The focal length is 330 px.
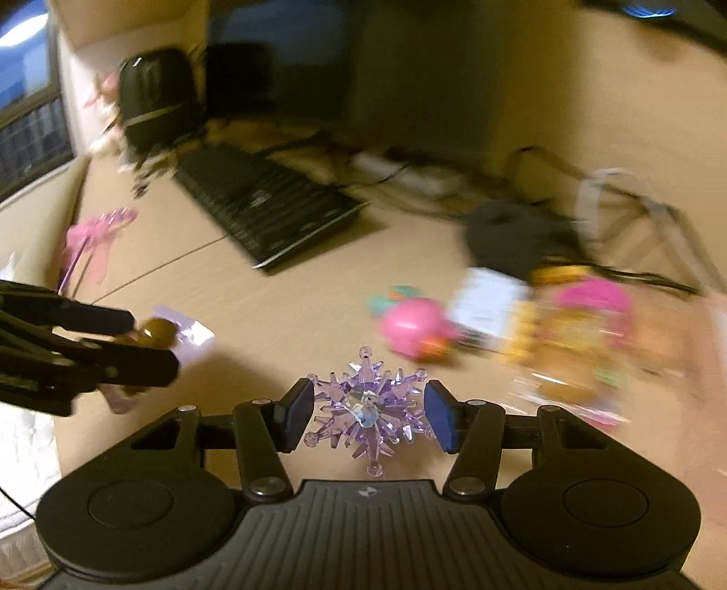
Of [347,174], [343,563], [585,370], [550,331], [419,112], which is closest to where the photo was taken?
[343,563]

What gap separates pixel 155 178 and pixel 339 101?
0.45 meters

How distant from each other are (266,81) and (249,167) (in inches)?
6.58

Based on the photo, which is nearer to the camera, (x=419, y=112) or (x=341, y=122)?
(x=419, y=112)

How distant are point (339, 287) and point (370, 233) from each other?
0.10m

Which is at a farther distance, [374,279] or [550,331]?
[374,279]

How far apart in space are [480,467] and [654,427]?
0.22 metres

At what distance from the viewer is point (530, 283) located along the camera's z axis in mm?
265

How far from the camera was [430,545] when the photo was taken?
0.134 ft

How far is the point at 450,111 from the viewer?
274 millimetres

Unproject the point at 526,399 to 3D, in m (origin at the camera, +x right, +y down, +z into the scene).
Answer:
(0.101, 0.061, 0.203)

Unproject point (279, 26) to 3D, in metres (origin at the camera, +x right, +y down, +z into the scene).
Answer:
(-0.131, -0.402, 0.362)

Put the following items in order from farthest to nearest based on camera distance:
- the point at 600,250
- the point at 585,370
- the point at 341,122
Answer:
the point at 341,122 > the point at 600,250 > the point at 585,370

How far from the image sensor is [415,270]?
12.35 inches

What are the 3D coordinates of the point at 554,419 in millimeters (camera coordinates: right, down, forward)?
(49, 30, 79)

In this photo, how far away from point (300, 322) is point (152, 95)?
2.319 ft

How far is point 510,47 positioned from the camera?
0.30 metres

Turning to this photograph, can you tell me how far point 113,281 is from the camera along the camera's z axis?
0.31 meters

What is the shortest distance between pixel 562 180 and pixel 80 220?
0.78 metres

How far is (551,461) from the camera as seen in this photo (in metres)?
0.06

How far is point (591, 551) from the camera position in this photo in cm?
3.4

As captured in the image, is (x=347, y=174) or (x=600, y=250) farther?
(x=347, y=174)

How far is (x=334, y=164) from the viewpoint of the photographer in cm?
52.7
